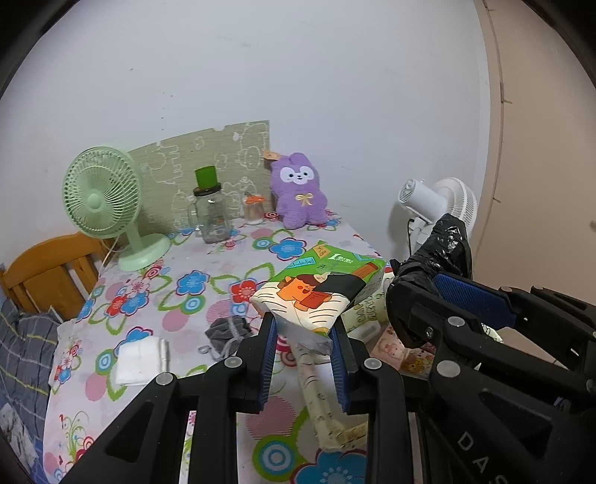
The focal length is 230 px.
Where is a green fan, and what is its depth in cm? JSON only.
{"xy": [114, 194], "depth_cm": 33.9}
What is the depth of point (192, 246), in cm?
54.8
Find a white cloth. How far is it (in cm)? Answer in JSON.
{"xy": [143, 358], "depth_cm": 24.5}
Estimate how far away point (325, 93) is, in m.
0.544
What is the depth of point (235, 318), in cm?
29.6
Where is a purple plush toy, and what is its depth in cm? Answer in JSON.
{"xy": [294, 178], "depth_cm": 57.0}
